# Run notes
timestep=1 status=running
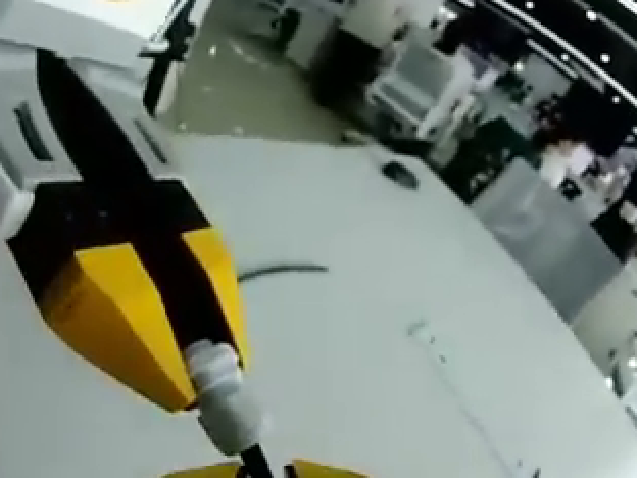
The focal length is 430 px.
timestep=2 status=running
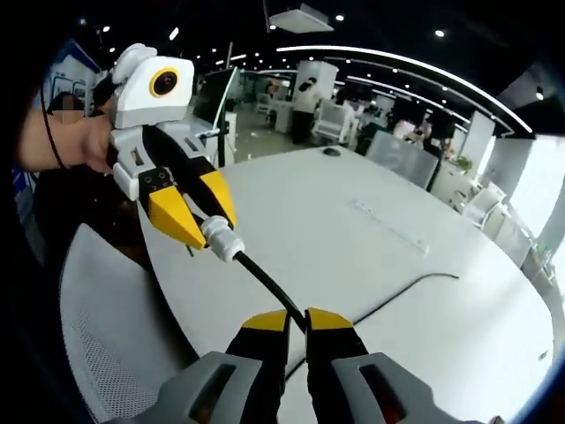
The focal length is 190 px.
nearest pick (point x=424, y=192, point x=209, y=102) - point x=209, y=102
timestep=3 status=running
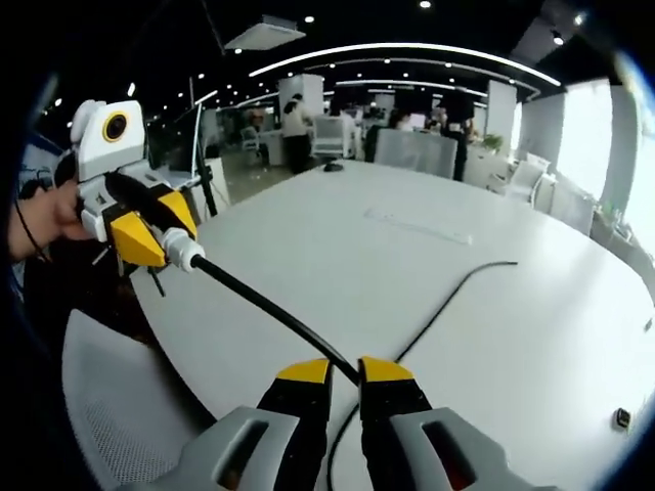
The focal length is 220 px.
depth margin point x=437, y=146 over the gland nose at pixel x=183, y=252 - 0.843 metres
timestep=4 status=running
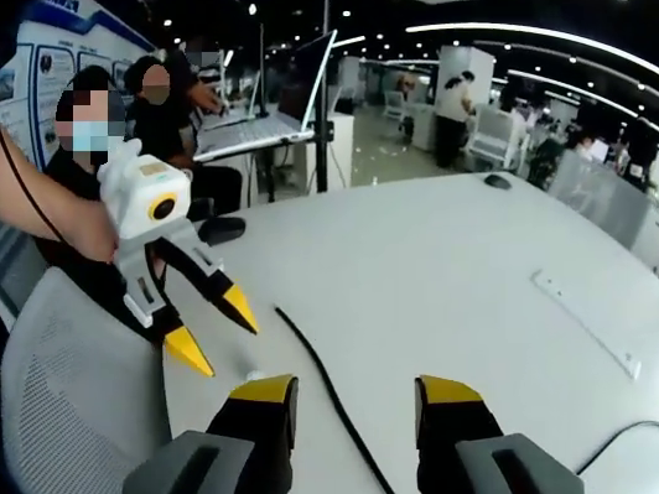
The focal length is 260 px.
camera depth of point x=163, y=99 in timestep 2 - 0.105 metres
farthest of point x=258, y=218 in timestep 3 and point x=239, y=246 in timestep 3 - point x=258, y=218 in timestep 3
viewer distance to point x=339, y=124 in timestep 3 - 2.394 metres
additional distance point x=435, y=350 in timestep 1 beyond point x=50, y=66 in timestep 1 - 0.482 metres
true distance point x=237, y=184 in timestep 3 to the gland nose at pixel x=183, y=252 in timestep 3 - 3.704 metres
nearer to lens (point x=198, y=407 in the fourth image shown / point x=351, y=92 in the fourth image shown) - point x=198, y=407 in the fourth image shown
